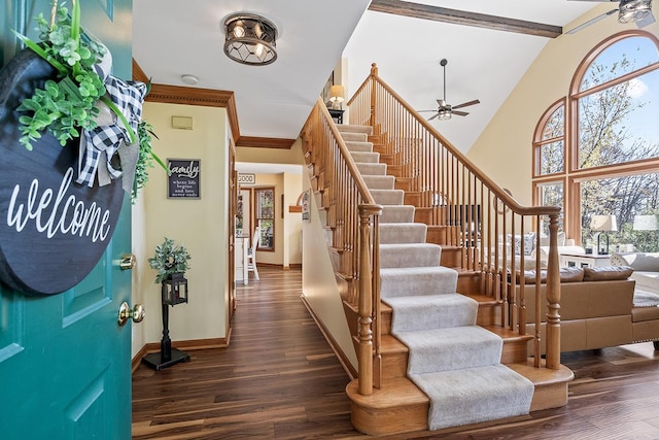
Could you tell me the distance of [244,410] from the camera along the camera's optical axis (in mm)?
2072

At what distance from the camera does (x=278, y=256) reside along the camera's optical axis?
8.48 meters

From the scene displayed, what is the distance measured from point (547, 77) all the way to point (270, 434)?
27.7 feet

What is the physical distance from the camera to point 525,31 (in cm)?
653

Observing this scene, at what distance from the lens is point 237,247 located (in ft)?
20.0

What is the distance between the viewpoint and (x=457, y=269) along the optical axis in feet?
9.76

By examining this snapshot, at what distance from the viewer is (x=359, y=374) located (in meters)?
1.95

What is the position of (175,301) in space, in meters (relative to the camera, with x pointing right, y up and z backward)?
(-1.34, -0.71, -2.72)

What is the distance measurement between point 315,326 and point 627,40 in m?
7.23

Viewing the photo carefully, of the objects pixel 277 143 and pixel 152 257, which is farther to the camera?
pixel 277 143

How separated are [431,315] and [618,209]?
5489 millimetres

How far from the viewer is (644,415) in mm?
2010

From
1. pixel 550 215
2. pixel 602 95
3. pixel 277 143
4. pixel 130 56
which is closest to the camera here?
pixel 130 56

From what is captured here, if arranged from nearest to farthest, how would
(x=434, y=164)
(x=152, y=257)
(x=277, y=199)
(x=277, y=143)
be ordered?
(x=152, y=257) → (x=434, y=164) → (x=277, y=143) → (x=277, y=199)

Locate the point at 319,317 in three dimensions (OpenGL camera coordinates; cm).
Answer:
(-11, -115, -369)

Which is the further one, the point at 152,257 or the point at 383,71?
the point at 383,71

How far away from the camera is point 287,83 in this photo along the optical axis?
2.83 metres

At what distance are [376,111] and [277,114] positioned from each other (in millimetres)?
2087

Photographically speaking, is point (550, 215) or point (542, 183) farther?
point (542, 183)

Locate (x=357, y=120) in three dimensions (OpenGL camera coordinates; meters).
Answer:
(0.54, 1.89, -5.93)

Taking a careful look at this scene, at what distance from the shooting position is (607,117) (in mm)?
5863

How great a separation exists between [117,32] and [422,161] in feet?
10.7

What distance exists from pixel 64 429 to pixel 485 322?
265cm
